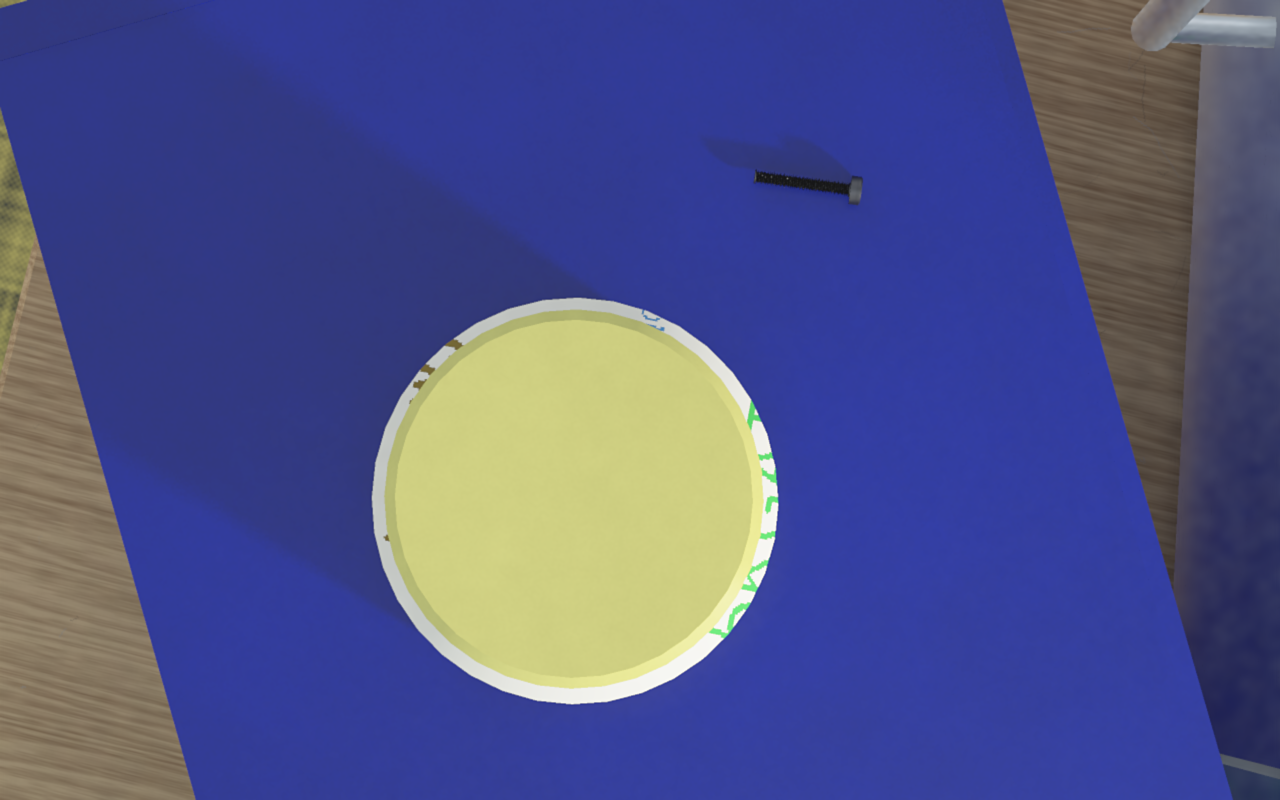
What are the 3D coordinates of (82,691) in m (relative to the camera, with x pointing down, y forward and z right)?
(0.083, 1.703, -0.159)

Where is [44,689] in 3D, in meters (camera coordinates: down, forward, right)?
(0.083, 1.703, -0.170)

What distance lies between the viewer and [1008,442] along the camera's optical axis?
117.1cm

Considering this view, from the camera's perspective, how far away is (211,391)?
3.842ft

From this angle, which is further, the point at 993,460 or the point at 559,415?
the point at 993,460

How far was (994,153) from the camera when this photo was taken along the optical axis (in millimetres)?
1173

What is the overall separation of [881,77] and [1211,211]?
48.8 cm

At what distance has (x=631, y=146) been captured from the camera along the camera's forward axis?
3.848ft

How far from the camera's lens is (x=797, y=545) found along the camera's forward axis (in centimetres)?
117.0

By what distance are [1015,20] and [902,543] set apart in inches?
22.04

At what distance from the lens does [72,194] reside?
117.2 centimetres

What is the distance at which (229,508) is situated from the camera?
1.170 m

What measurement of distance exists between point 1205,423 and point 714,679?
0.486m

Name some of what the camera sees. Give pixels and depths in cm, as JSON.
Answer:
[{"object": "bolt", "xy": [815, 184], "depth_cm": 116.9}]

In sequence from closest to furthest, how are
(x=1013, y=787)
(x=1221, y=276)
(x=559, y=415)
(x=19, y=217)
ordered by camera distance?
(x=559, y=415) → (x=1013, y=787) → (x=1221, y=276) → (x=19, y=217)

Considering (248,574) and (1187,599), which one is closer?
(248,574)

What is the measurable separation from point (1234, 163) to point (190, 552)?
49.7 centimetres

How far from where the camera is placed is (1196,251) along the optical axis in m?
1.687
